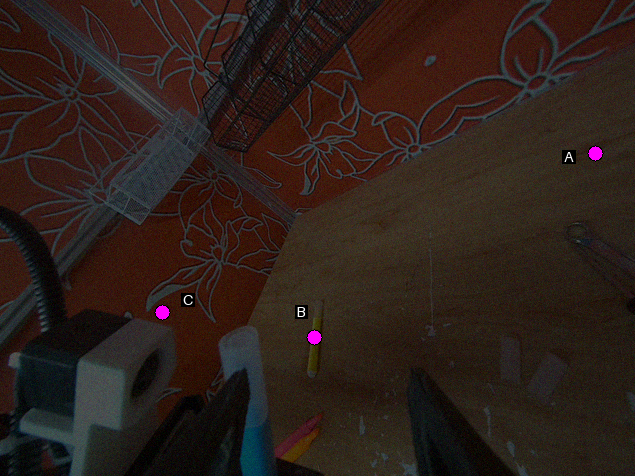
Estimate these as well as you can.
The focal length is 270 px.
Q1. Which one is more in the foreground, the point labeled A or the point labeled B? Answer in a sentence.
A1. Between the point labeled A and the point labeled B, the one more in the foreground is the point labeled A.

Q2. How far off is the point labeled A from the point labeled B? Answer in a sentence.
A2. The actual distance between the point labeled B and the point labeled A is close to 46.1 centimeters.

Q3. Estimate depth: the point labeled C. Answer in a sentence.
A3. The point labeled C has a depth from the camera of 69.0 centimeters.

